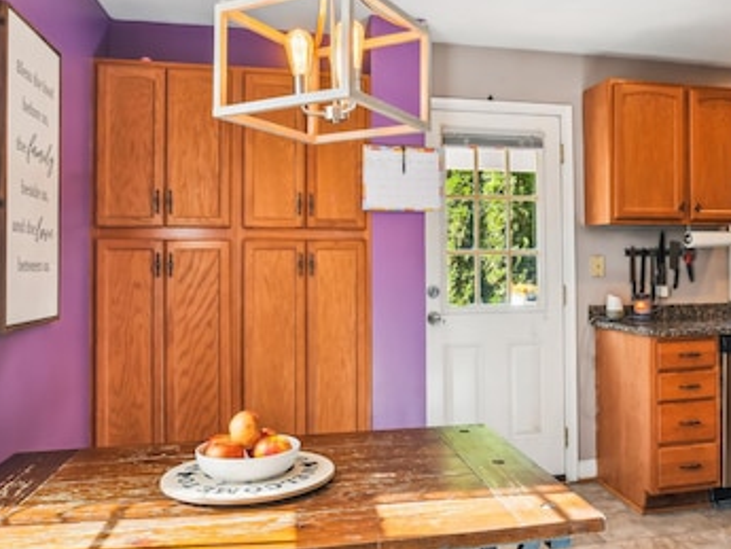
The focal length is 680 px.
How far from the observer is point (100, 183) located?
10.7ft

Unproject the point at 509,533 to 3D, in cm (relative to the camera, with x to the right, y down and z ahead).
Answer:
(27, 47, 122)

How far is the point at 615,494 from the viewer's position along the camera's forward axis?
3.56 m

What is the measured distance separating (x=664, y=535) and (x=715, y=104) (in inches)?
92.1

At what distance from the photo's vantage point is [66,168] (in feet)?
9.60

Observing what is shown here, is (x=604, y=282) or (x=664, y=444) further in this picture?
(x=604, y=282)

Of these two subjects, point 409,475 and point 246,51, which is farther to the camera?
point 246,51

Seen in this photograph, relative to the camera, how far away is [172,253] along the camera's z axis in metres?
3.31

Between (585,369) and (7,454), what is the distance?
2.81 m

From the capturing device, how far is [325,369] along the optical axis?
3341 mm

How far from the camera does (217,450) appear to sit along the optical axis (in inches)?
59.6

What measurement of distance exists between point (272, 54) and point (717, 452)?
3.06 meters

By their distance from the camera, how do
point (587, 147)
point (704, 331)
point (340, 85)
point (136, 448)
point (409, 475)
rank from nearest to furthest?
point (340, 85) → point (409, 475) → point (136, 448) → point (704, 331) → point (587, 147)

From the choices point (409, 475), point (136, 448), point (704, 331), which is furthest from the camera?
point (704, 331)

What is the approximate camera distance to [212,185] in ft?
10.9

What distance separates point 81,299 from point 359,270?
123cm

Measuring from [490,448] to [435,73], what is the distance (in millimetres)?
2506

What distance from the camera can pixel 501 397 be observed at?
3.68 m

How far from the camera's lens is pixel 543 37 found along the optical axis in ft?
11.7

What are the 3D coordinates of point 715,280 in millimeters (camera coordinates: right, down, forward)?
(2158, 37, 3962)

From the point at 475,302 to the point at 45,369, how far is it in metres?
2.06

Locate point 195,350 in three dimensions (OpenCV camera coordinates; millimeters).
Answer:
(-772, 358, 3298)

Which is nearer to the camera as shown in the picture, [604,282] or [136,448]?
[136,448]
